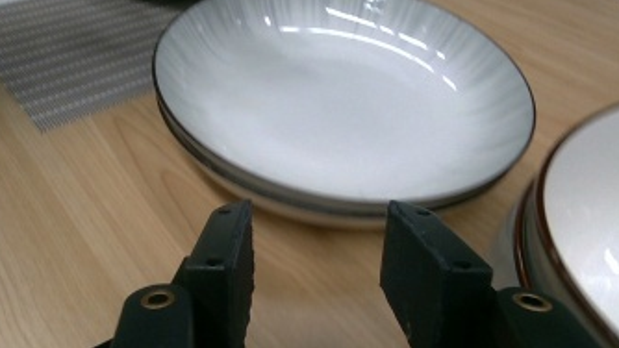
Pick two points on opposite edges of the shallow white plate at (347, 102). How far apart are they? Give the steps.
Actual span ≈ 16.6 cm
Opposite edges: (162, 106), (532, 106)
Span in pixels = 532 − 162 = 370 px
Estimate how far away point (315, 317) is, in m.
0.15
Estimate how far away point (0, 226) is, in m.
0.17
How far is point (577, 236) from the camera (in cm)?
9.1
